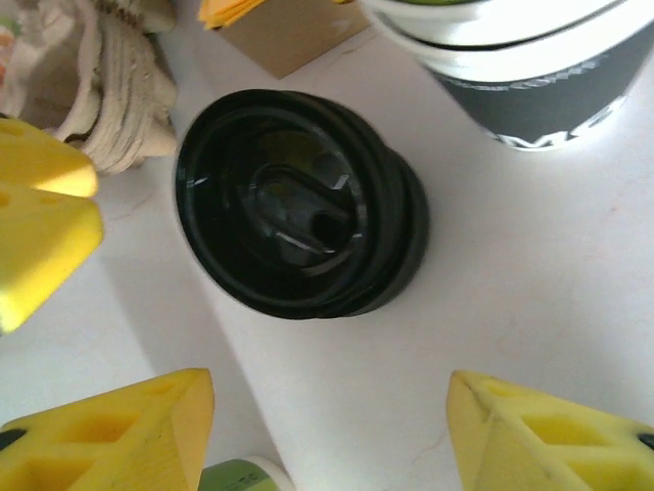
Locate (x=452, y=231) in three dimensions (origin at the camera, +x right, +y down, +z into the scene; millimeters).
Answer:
(62, -7, 197)

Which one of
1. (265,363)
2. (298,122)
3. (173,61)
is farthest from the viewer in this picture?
(173,61)

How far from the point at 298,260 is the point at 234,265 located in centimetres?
2.9

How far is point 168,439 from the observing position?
0.071m

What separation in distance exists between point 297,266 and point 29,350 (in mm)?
372

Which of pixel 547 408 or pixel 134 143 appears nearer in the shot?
pixel 547 408

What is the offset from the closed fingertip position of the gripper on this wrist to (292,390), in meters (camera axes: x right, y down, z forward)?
(-0.020, 0.051, 0.141)

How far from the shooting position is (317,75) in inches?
9.83

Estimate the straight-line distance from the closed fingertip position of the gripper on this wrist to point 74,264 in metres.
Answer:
0.087

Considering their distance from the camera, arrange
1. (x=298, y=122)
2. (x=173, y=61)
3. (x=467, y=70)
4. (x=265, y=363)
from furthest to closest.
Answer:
(x=173, y=61) > (x=265, y=363) > (x=298, y=122) > (x=467, y=70)

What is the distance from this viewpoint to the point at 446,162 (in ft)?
0.663

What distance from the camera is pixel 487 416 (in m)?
0.072

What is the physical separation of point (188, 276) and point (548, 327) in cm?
22.9

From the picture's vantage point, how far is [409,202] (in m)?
0.169

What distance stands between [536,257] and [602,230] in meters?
0.027

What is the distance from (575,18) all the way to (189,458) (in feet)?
0.381

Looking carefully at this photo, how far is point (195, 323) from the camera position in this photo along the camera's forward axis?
28.2 cm

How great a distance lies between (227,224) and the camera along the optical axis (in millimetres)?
185

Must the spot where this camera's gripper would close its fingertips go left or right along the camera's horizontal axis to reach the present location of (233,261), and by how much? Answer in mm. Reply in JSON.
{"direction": "left", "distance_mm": 42}

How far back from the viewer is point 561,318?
170 millimetres

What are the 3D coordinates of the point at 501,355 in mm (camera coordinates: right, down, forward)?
(79, 50, 180)

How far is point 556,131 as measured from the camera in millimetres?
148

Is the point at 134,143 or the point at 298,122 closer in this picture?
the point at 298,122

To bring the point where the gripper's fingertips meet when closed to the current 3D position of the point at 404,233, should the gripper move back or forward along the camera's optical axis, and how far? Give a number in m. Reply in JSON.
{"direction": "forward", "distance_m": 0.072}

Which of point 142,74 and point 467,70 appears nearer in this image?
point 467,70

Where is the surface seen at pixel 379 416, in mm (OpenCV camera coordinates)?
(28, 88, 206)

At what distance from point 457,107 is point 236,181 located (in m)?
0.116
